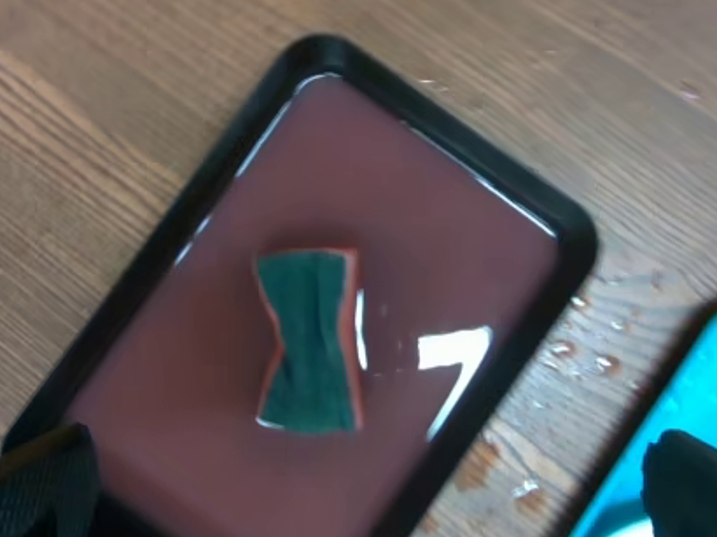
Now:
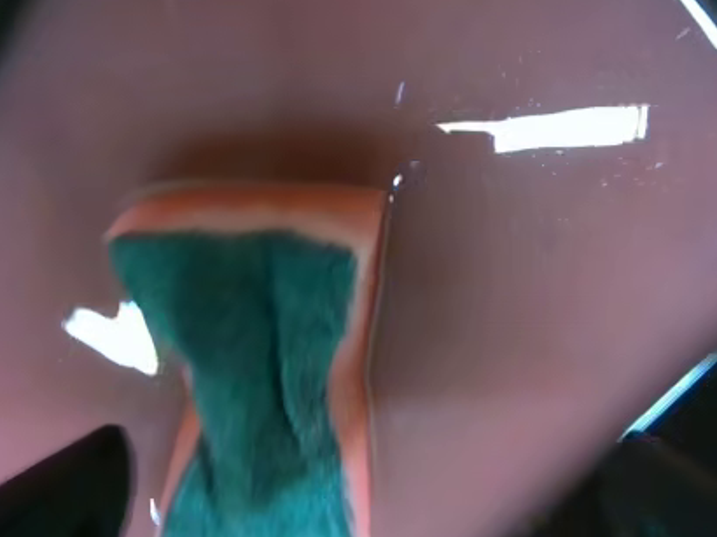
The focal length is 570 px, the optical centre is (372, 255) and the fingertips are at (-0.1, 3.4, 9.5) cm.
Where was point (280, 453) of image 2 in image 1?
[318, 351]
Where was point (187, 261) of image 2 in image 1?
[284, 264]
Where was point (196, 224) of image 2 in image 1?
[289, 252]
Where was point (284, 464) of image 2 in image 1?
[319, 356]
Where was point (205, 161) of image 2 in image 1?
[292, 237]
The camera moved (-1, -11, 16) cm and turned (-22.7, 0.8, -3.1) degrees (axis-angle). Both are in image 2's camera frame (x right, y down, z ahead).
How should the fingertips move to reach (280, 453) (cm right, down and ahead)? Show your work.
Match in image 1: (318, 351)
Lens distortion: small
With the camera's turn undone = (318, 351) rotated by (22.7, -0.8, 3.1) degrees = (310, 119)
Parallax in y = 119 - 453 = -334 px
Pixels from centre = 119 - 255 = -136 px
Depth = (focal length · move down - pixels from centre · move ahead) / parallax = (570 · (-11) - (-136) · 16) / (-334) = (-6270 - (-2176)) / (-334) = -4094 / (-334) = 12.3 cm
Right of the camera = (x - centre x) · depth / focal length = (280 - 372) · 12.3 / 570 = -2.0 cm
Down from the camera = (y - centre y) · depth / focal length = (453 - 255) · 12.3 / 570 = 4.3 cm
From the fingertips = (right, down, depth) - fingertips = (-2.0, 4.3, 12.3) - (-0.1, 3.4, 9.5) = (-1.9, 0.9, 2.8) cm
Is that point where the fingertips would close? no
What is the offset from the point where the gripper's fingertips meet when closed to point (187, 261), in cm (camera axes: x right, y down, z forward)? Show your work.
Match in image 1: (284, 264)
Lens distortion: small
With the camera's turn undone = (284, 264) rotated by (22.7, -0.8, 3.1) degrees = (275, 21)
Parallax in y = 21 - 261 = -240 px
Pixels from centre = 21 - 255 = -234 px
Depth = (focal length · move down - pixels from centre · move ahead) / parallax = (570 · (-11) - (-234) · 16) / (-240) = (-6270 - (-3744)) / (-240) = -2526 / (-240) = 10.5 cm
Right of the camera = (x - centre x) · depth / focal length = (187 - 372) · 10.5 / 570 = -3.4 cm
Down from the camera = (y - centre y) · depth / focal length = (261 - 255) · 10.5 / 570 = 0.1 cm
From the fingertips = (right, down, depth) - fingertips = (-3.4, 0.1, 10.5) - (-0.1, 3.4, 9.5) = (-3.3, -3.3, 1.0) cm
Is that point where the fingertips would close? no
